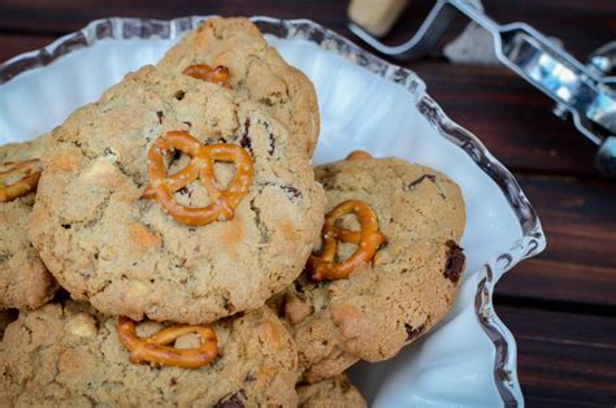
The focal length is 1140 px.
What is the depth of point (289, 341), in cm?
34.4
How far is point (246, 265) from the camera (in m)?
0.33
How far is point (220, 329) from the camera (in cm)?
34.3
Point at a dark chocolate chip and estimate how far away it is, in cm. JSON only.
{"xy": [454, 261], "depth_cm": 36.3}
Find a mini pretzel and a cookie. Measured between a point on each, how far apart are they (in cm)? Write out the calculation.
Mini pretzel: pixel (195, 172), depth ≈ 33.9 cm
Cookie: pixel (146, 233), depth ≈ 33.5 cm
Difference in the image plane ≈ 2.3 cm
Depth difference = 33.9 - 33.5 = 0.4 cm
Straight-line distance = √(difference in the image plane² + depth difference²) = √(2.3² + 0.4²) = 2.3 cm
